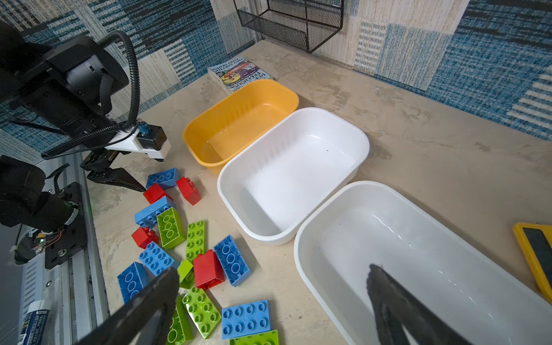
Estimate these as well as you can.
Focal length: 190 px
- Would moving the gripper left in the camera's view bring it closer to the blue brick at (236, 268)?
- Yes
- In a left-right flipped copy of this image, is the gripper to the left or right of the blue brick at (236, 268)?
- Left
